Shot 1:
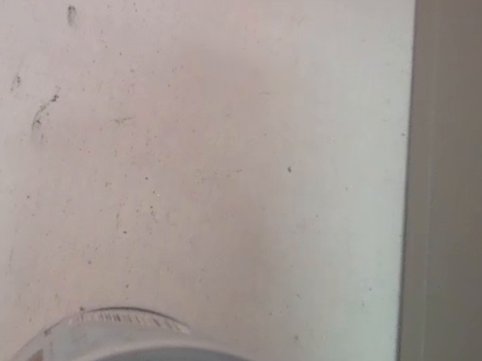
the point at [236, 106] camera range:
147 mm
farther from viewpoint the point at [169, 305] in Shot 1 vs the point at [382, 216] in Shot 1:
The point at [382, 216] in Shot 1
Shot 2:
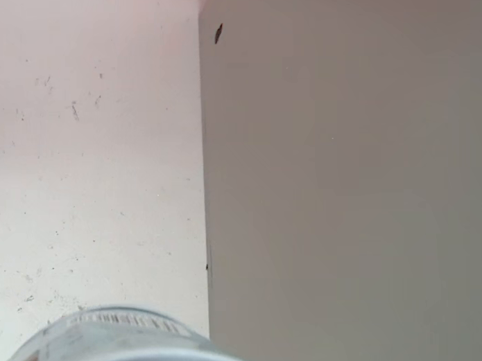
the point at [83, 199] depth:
436 mm
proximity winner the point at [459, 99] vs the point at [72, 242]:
The point at [459, 99]
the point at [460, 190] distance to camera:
194 mm
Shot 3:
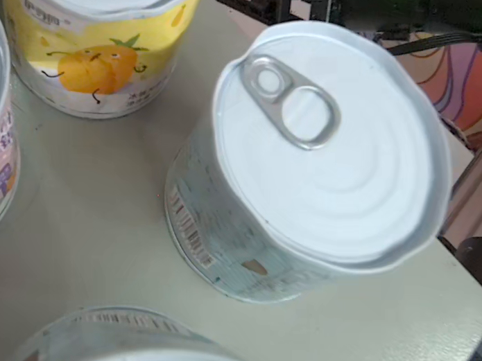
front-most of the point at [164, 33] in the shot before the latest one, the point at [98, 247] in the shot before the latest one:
The point at [98, 247] in the shot before the latest one
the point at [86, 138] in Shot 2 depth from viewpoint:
459 mm
